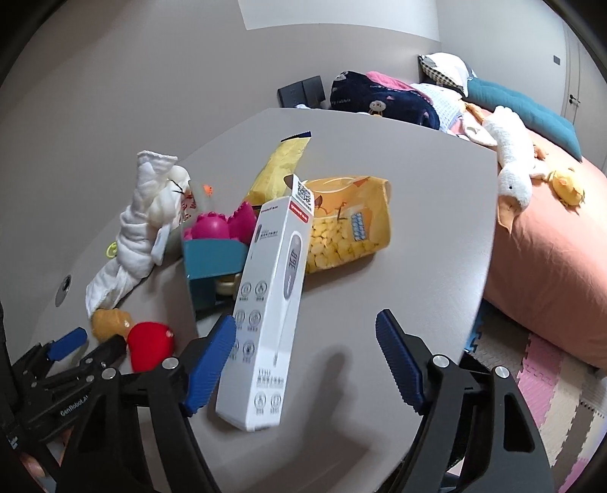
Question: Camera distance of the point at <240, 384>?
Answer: Approximately 101 mm

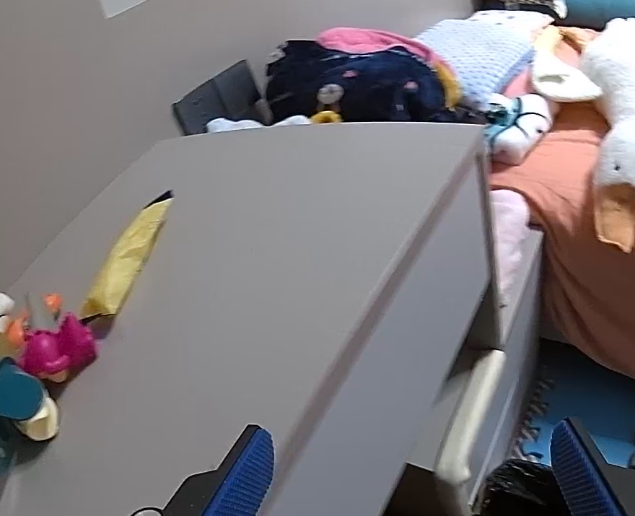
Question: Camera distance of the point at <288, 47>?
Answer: Approximately 690 mm

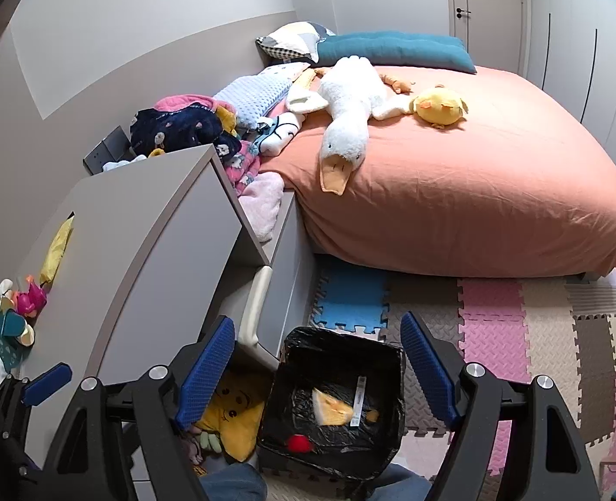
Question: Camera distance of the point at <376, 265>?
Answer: Approximately 932 mm

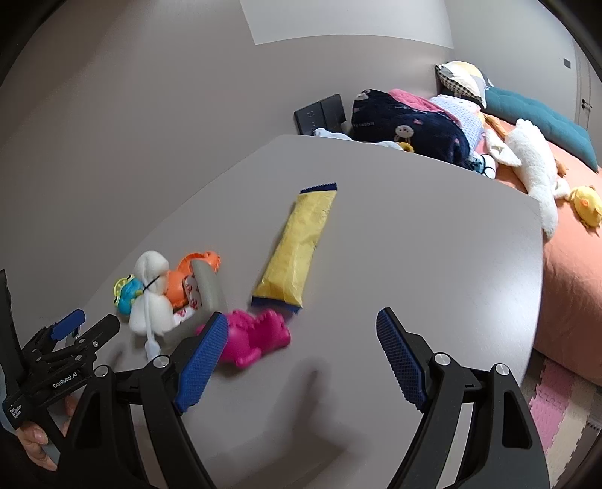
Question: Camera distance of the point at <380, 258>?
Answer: Approximately 196 mm

